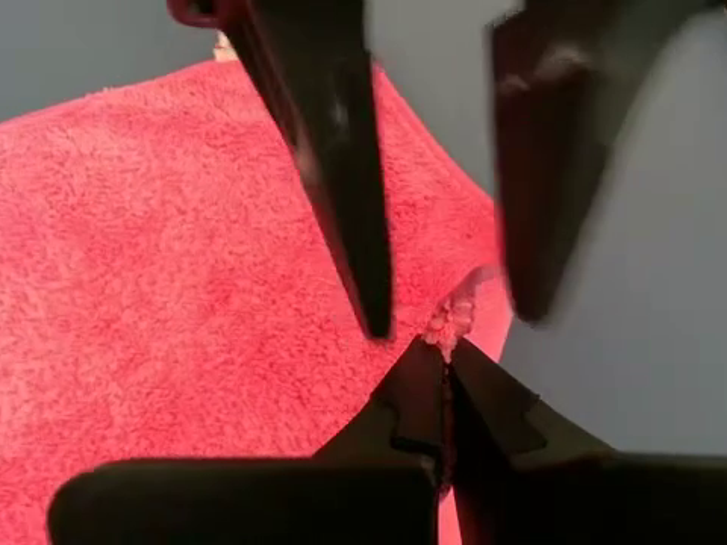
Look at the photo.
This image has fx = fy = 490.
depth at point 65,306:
20 cm
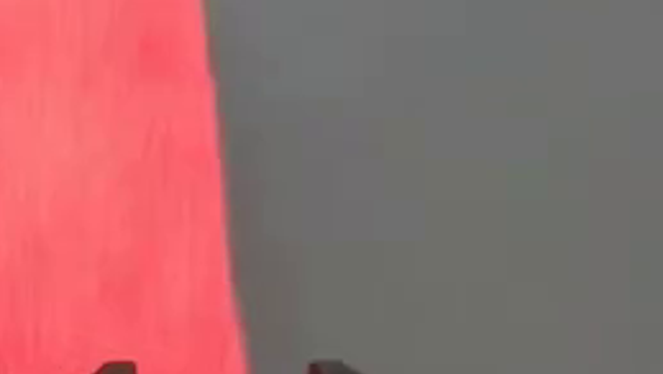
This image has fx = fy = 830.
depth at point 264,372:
21 cm
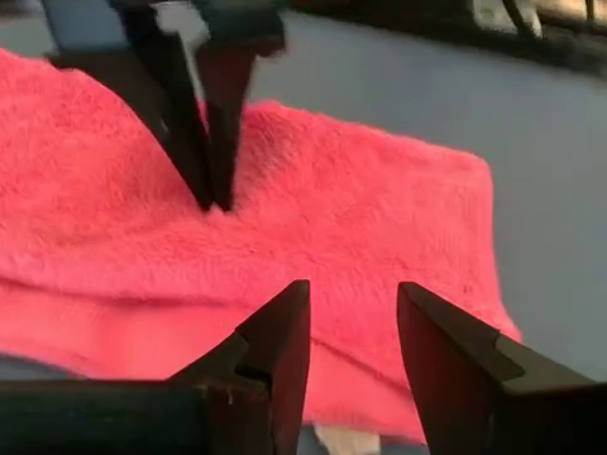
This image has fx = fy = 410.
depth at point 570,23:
29 cm
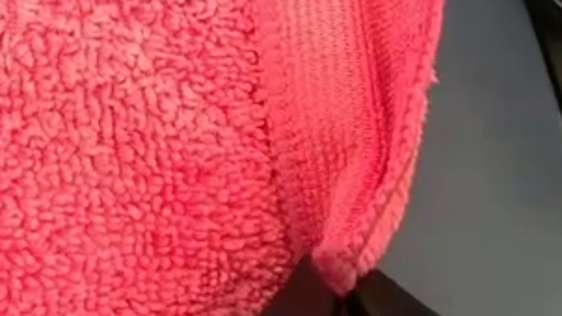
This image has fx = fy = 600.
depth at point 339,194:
11 cm
